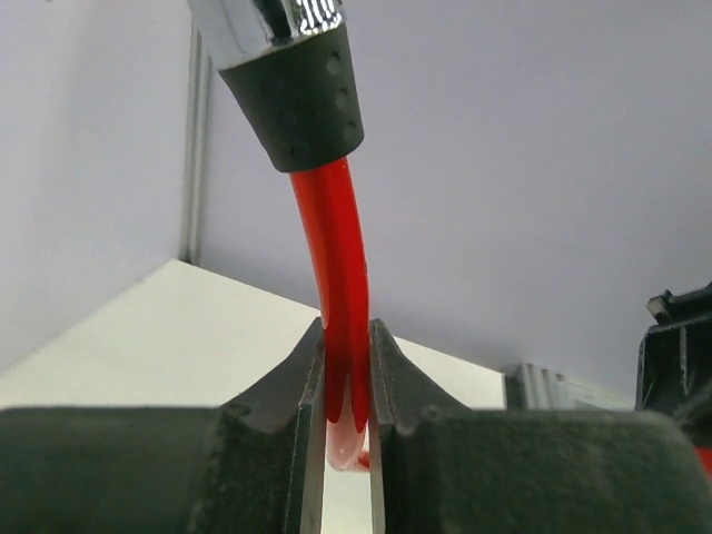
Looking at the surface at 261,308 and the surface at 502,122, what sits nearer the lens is the surface at 502,122.
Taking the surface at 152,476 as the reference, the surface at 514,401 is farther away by 29 in.
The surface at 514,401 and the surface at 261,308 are 19 in apart.
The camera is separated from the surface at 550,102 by 26 in.
